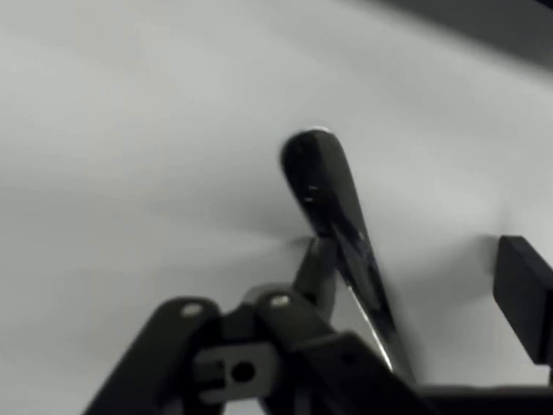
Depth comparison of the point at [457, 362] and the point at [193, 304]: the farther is the point at [457, 362].
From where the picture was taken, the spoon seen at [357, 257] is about 16.8cm away.
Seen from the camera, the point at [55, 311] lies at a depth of 16.4cm.
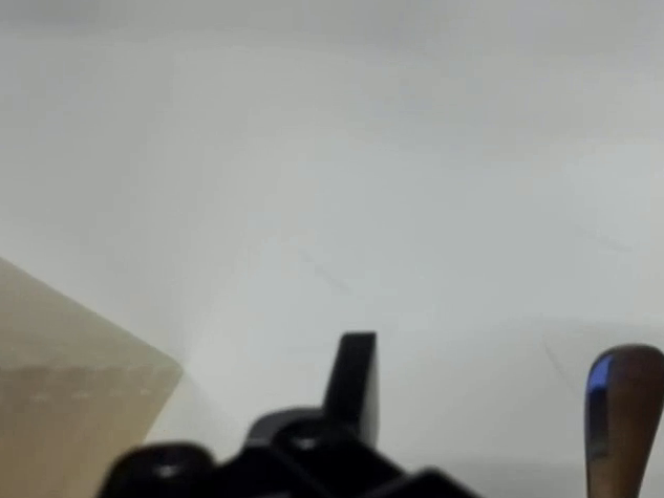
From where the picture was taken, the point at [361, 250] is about 26.1cm away.
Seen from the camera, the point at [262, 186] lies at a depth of 27.0cm.
